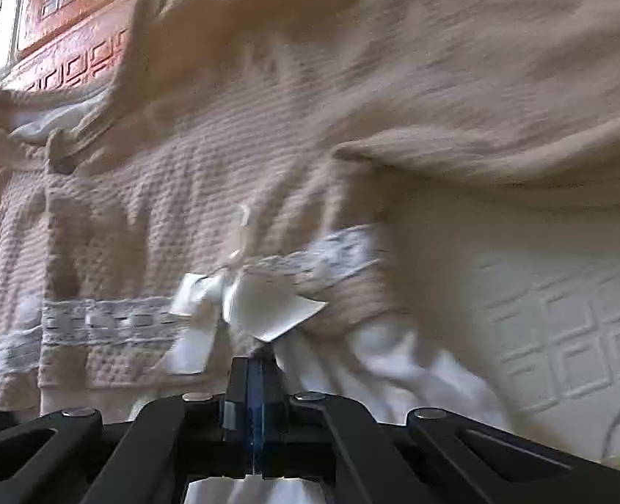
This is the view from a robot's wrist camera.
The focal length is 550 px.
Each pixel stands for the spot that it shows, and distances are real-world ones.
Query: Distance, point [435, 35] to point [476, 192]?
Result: 0.057 m.
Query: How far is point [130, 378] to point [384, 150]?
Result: 0.110 m.
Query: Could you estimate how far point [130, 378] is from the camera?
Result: 0.175 m.
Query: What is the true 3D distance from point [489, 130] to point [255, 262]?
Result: 0.080 m.
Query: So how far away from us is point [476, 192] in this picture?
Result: 0.163 m.
